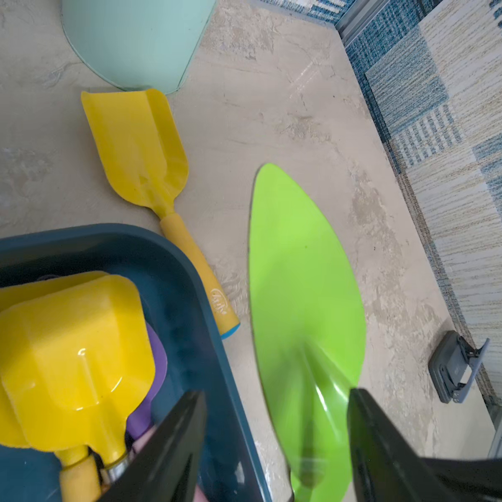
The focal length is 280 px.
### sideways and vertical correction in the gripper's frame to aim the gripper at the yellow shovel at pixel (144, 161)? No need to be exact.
0.11 m to the left and 0.04 m up.

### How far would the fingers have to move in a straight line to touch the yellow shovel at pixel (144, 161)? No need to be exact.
0.21 m.

